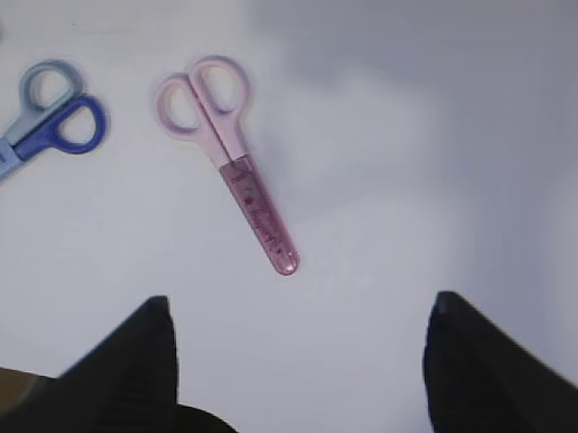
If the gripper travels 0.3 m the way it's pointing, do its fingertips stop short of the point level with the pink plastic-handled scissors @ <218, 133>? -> No
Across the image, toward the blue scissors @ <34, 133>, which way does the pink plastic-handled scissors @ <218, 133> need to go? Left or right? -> Left
